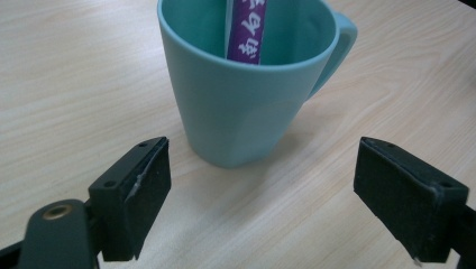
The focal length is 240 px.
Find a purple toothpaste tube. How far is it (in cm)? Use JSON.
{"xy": [247, 10], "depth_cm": 11.7}
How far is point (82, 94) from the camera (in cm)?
19.8
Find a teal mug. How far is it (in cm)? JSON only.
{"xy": [240, 99], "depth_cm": 10.7}
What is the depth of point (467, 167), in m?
0.205
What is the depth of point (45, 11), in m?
0.252
